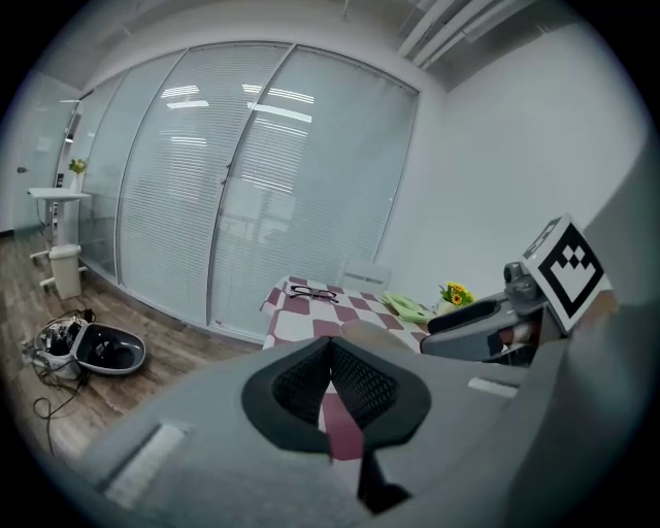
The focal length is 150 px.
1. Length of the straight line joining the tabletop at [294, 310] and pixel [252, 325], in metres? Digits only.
0.912
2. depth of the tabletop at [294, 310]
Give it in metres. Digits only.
0.329
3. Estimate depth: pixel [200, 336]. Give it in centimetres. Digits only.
89.3
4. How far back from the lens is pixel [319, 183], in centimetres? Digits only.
88.1
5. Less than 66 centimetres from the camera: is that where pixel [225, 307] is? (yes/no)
no
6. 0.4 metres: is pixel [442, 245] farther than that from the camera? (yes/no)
yes
